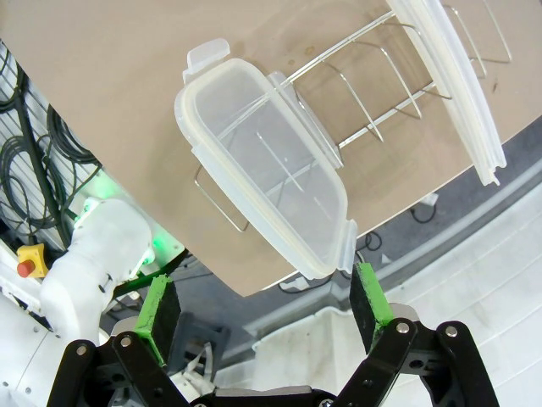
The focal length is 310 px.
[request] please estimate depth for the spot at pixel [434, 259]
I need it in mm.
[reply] 1402 mm, roughly.
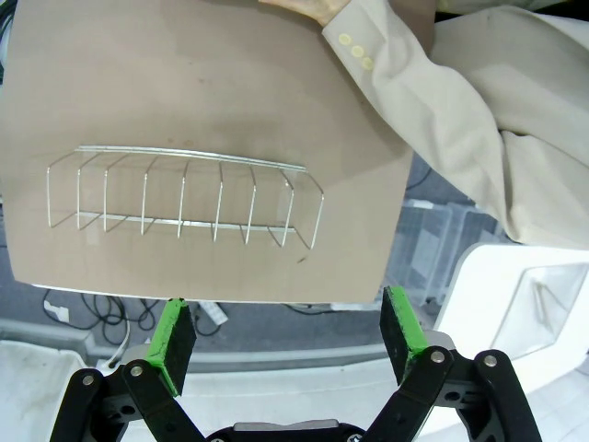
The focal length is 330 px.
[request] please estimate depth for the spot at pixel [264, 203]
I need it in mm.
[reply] 437 mm, roughly.
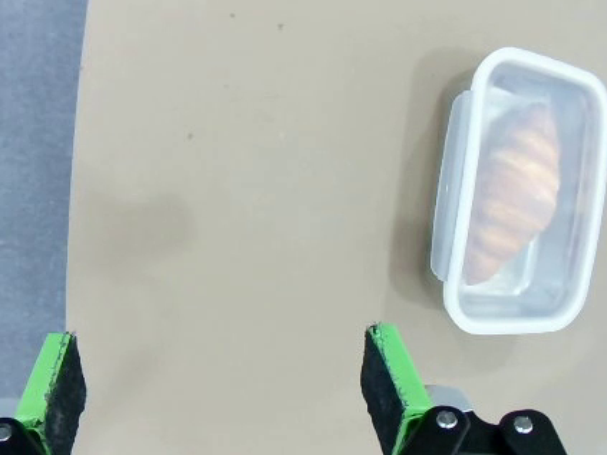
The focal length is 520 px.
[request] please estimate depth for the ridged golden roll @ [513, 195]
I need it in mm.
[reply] 398 mm, roughly.
